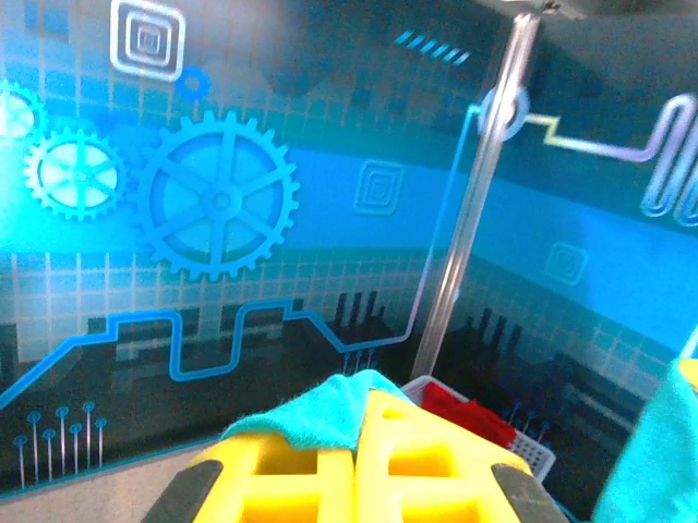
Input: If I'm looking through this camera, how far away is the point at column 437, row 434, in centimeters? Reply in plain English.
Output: The point at column 437, row 434 lies at roughly 7 cm from the camera.
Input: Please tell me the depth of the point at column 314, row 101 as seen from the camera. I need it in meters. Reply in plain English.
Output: The z-distance from the camera to the point at column 314, row 101 is 0.73 m.
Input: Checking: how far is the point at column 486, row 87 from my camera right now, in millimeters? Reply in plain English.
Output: The point at column 486, row 87 lies at roughly 937 mm from the camera.
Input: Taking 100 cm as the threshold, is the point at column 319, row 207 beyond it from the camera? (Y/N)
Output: N
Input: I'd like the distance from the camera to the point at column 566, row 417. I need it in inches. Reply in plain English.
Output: The distance from the camera to the point at column 566, row 417 is 34 in.
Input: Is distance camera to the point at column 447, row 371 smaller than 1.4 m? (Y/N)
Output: Y
